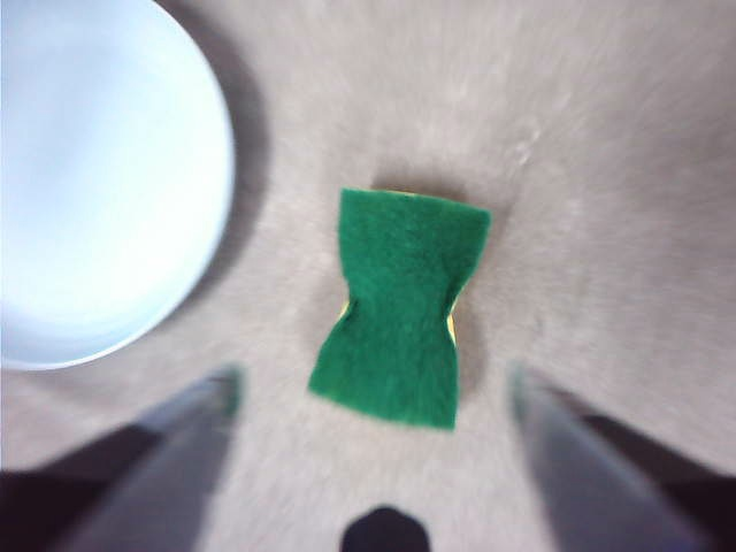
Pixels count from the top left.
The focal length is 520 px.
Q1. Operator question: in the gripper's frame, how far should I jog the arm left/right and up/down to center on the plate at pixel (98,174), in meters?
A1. 0.150 meters to the left and 0.021 meters up.

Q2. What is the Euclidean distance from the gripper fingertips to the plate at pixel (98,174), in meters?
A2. About 0.226 meters.

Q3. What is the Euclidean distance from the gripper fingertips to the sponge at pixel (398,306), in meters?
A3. About 0.093 meters.

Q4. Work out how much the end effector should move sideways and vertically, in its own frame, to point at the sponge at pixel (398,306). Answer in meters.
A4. 0.010 meters to the right and 0.022 meters down.

